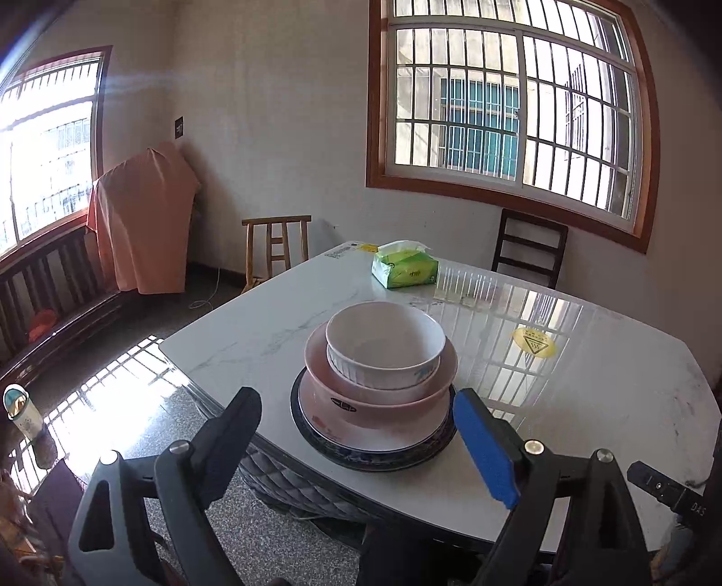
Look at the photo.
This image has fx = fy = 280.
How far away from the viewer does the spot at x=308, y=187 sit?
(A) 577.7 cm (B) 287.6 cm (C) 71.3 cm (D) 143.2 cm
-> (D) 143.2 cm
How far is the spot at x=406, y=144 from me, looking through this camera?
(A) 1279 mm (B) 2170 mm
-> (A) 1279 mm
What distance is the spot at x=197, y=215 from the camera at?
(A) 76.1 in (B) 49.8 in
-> (A) 76.1 in
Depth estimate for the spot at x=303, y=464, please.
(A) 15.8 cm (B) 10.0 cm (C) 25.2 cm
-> (C) 25.2 cm
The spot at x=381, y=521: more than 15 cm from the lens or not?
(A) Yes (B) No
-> (A) Yes
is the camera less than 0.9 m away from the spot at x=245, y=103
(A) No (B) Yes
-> (A) No
